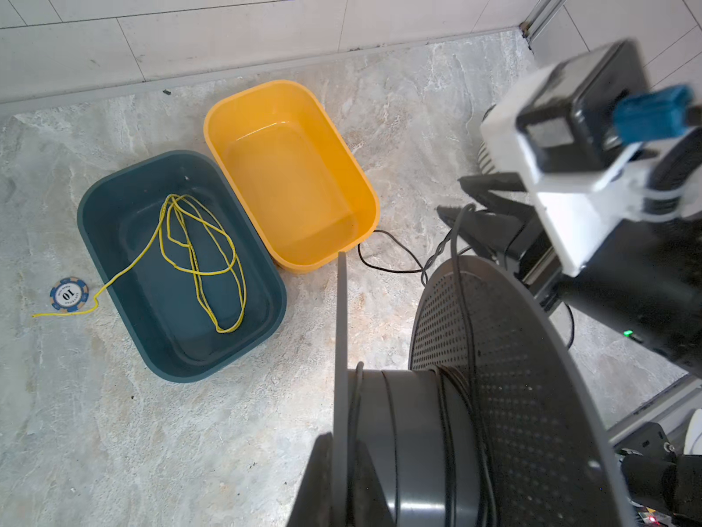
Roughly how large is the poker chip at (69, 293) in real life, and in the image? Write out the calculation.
Actual span ≈ 4.1 cm
Endpoints: (66, 277), (73, 311)
Span in the image = √((73 − 66)² + (311 − 277)²) = 35 px
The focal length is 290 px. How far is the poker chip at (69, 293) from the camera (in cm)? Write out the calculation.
Distance = focal length × actual span ÷ span in the image = 290 × 4.1 ÷ 35 = 34.0 cm
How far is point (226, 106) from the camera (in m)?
0.39
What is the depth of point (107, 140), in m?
0.41
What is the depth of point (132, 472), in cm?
33.7
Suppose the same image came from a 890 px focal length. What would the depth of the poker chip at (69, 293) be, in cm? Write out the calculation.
Distance = focal length × actual span ÷ span in the image = 890 × 4.1 ÷ 35 = 104.3 cm
